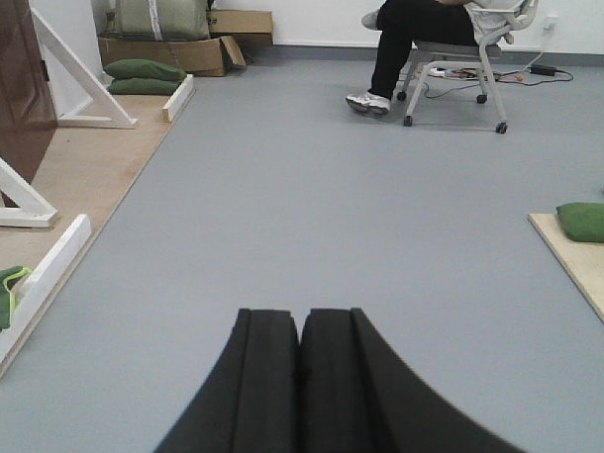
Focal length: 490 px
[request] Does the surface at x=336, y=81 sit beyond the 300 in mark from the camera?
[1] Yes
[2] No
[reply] [2] No
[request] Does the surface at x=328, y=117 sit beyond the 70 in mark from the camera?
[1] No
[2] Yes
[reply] [2] Yes
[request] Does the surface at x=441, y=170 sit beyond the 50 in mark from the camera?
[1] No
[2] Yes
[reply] [2] Yes
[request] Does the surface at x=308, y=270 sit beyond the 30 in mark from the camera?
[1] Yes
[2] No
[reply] [1] Yes
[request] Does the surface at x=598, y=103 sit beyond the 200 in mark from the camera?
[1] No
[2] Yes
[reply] [1] No
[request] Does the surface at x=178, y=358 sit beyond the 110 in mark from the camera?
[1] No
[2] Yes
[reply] [1] No
